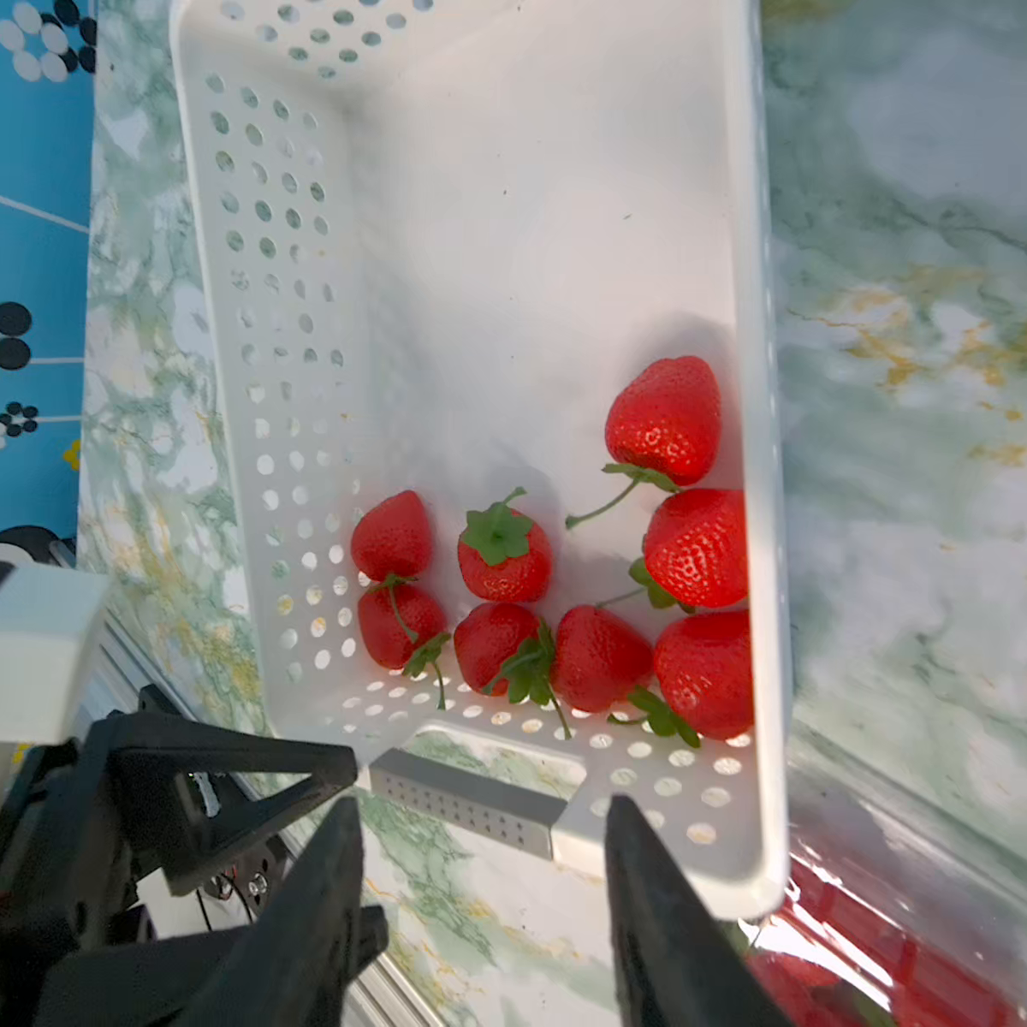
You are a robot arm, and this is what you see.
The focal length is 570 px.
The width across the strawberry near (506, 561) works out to 0.039 m.
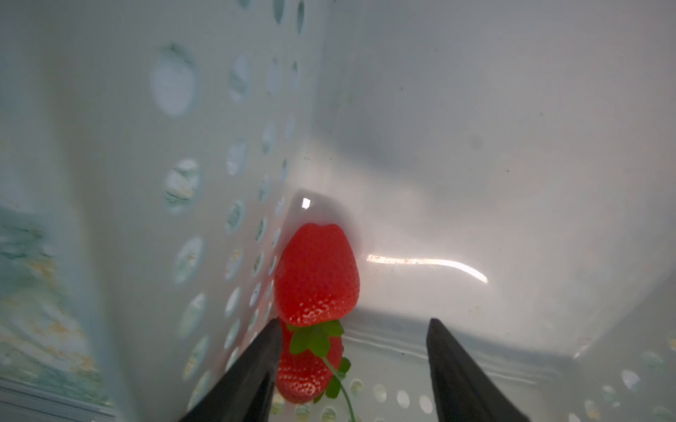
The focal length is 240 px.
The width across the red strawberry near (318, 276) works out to 0.039 m.
